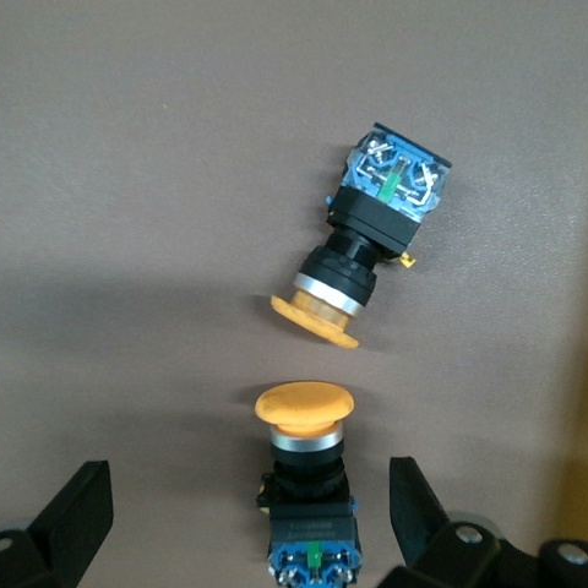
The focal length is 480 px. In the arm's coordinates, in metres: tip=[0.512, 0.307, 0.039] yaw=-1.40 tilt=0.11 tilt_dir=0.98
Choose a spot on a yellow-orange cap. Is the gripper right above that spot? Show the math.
Yellow-orange cap: pixel (305, 409)
Going straight down, the gripper lands at: (265, 427)
Error right in the picture: about 0.018 m
Error up in the picture: about 0.016 m
Picture right, in the arm's axes = (cos(yaw), sin(yaw)) = (cos(-1.40), sin(-1.40)) = (0.170, -0.985)
Picture up, in the arm's axes = (-sin(yaw), cos(yaw)) = (0.985, 0.170)
Move = error right * picture right + error up * picture up = 0.018 * (0.170, -0.985) + 0.016 * (0.985, 0.170) = (0.019, -0.015) m
New position = tip + move = (0.512, 0.307) + (0.019, -0.015) = (0.531, 0.292) m
Length of the move = sqrt(0.019^2 + (-0.015)^2) = 0.024 m
Lined up (within 0.02 m)? 0.024 >= 0.02, so no
